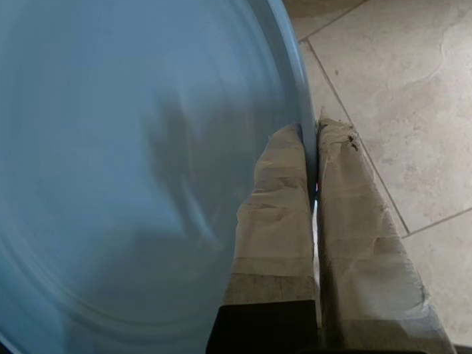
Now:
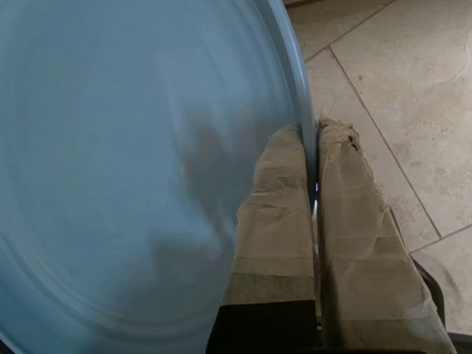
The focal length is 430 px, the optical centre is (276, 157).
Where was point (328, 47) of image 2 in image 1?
[305, 40]
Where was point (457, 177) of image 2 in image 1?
[427, 175]
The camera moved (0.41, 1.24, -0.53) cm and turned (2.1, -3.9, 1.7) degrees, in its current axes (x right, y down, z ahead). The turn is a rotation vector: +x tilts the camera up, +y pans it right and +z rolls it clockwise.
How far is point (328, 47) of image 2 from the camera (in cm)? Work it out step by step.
In image 1: (305, 40)
Lens distortion: small
With the camera's turn undone = (305, 40) rotated by (-2.1, 3.9, -1.7) degrees = (331, 55)
Shift in y = 55 - 47 = 8 px, too small to triangulate
Depth by eye: about 65.5 cm
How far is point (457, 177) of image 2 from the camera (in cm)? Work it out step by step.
In image 1: (427, 175)
Lens distortion: small
With the camera's turn undone = (427, 175) rotated by (-2.1, 3.9, -1.7) degrees = (462, 186)
Shift in y = 186 - 177 = 9 px, too small to triangulate
Depth by eye: about 60.1 cm
